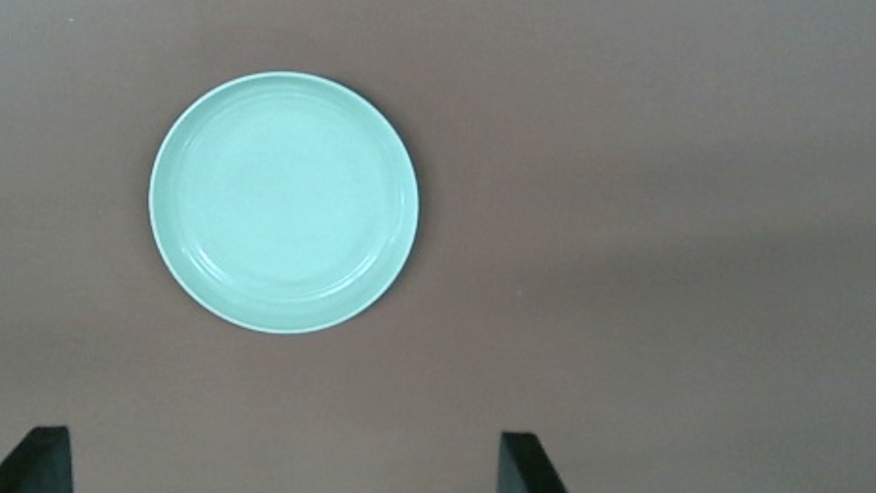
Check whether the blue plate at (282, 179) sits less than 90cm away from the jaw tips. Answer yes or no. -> yes
